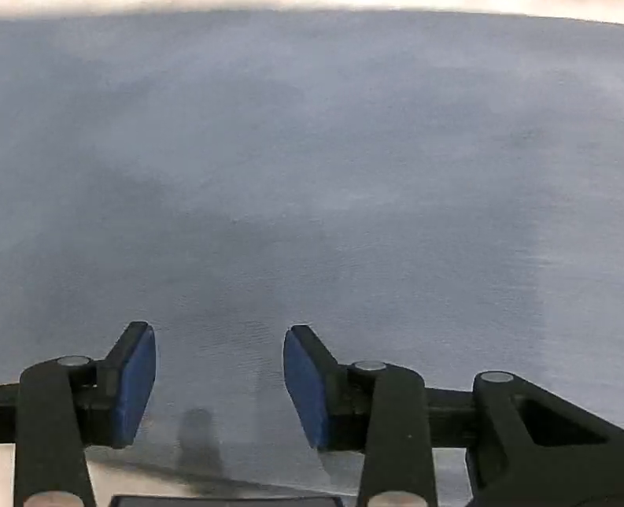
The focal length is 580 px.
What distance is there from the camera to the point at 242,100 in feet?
0.793

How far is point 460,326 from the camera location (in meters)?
0.177

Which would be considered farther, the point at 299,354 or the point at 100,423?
the point at 299,354

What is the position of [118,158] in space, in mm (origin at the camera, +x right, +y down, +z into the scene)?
(-83, -41, 240)

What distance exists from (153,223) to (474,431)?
16.2cm

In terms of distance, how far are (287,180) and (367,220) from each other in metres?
0.036

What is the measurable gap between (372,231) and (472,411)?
0.380 feet

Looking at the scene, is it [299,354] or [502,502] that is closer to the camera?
[502,502]

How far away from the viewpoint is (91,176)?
238 mm

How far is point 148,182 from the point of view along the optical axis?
0.754 feet

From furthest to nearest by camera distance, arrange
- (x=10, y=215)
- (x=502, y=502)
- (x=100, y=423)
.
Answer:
(x=10, y=215) > (x=100, y=423) > (x=502, y=502)

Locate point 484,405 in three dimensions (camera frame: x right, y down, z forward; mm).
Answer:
(26, 23, 84)

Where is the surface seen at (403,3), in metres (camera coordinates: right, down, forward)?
(0.051, -0.130, 0.285)

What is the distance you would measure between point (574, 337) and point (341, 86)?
0.137 m

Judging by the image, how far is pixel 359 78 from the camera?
0.777 ft

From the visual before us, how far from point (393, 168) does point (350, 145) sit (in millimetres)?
20

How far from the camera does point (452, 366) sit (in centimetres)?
17.1

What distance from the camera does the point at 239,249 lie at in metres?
0.205

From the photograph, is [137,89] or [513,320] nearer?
[513,320]

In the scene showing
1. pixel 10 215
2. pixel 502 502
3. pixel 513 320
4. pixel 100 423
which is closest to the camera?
pixel 502 502

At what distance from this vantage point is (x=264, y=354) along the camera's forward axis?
0.605 feet

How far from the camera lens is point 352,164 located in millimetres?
215

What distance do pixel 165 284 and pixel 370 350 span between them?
0.252 ft
